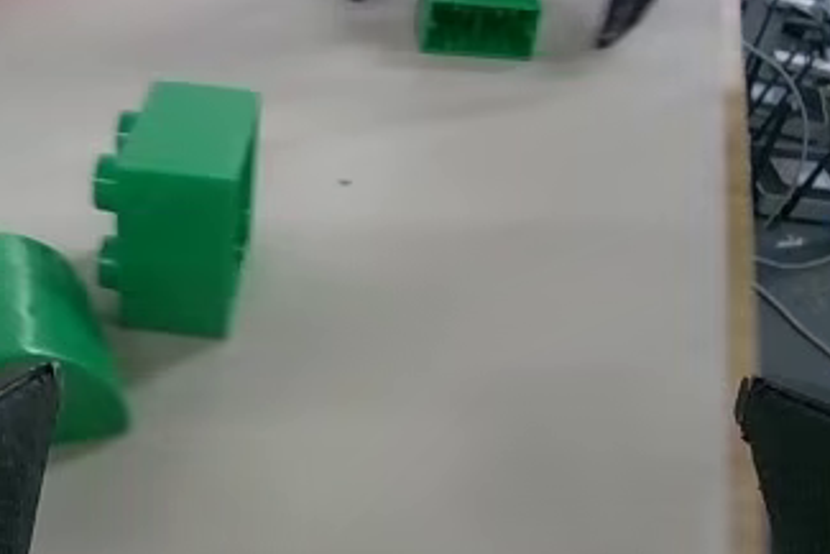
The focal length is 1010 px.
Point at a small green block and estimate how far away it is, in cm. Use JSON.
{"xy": [466, 16], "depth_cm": 27.2}
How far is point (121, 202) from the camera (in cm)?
15.8
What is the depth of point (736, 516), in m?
0.151
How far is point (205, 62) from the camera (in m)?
0.257
